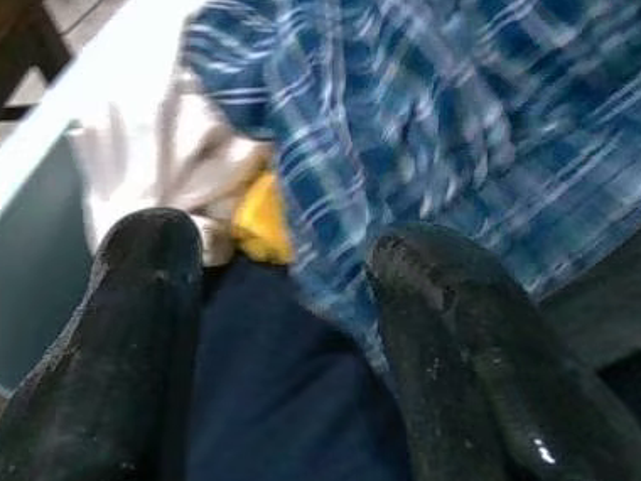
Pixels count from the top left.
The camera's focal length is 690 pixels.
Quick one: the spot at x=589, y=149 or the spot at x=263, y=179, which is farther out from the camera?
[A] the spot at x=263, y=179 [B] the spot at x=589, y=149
A

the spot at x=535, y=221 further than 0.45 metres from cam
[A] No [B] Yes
A

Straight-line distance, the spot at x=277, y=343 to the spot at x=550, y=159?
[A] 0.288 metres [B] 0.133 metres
B

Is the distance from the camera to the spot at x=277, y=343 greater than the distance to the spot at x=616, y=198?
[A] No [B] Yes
B

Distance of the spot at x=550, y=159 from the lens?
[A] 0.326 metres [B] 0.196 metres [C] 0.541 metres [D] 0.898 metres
B

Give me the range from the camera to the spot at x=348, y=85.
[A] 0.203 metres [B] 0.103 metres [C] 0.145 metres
A

